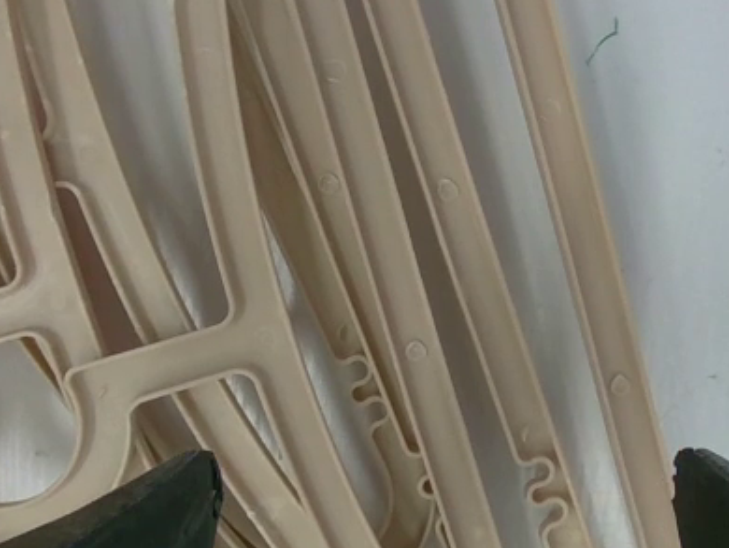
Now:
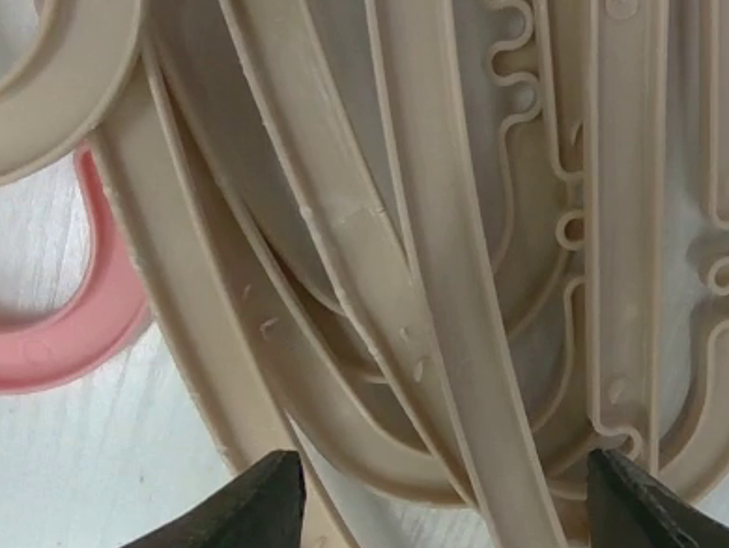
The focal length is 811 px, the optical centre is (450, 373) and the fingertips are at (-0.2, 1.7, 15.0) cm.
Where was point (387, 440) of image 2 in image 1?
out of view
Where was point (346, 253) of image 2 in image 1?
[284, 534]
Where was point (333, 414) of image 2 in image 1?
out of view
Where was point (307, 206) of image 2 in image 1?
[251, 510]
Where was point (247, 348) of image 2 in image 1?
out of view
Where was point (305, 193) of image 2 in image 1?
[249, 503]
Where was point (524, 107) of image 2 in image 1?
[381, 416]
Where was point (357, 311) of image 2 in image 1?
out of view
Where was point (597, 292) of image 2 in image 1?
[448, 523]
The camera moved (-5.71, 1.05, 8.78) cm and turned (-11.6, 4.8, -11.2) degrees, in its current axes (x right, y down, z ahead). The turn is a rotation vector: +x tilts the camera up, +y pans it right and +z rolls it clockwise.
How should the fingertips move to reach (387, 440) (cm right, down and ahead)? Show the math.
Same point in image 1: out of view, so can't triangulate
Estimated depth ~ 18.9 cm
Right of the camera = (x - centre x) * depth / focal length = (387 - 450) * 18.9 / 811 = -1.5 cm
Down from the camera = (y - centre y) * depth / focal length = (440 - 373) * 18.9 / 811 = 1.6 cm
From the fingertips = (right, down, depth) - fingertips = (-1.5, 1.6, 18.9) - (-0.2, 1.7, 15.0) = (-1.3, -0.1, 3.9) cm
Between the fingers? no
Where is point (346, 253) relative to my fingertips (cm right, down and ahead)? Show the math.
Same point in image 1: (284, 534)
Lens distortion: small
Without the rotation = (284, 534) rotated by (11.6, -4.8, 11.2) degrees = (203, 328)
Parallax in x = 203 - 346 = -143 px
Pixels from centre = 203 - 450 = -247 px
Depth = (focal length * move right - pixels from centre * move ahead) / parallax = (811 * (-5.71) - (-247) * 8.78) / (-143) = (-4630.81 - (-2168.66)) / (-143) = -2462.15 / (-143) = 17.2 cm
Right of the camera = (x - centre x) * depth / focal length = (346 - 450) * 17.2 / 811 = -2.2 cm
Down from the camera = (y - centre y) * depth / focal length = (253 - 373) * 17.2 / 811 = -2.5 cm
From the fingertips = (right, down, depth) - fingertips = (-2.2, -2.5, 17.2) - (-0.2, 1.7, 15.0) = (-2.0, -4.2, 2.2) cm
Between the fingers? no
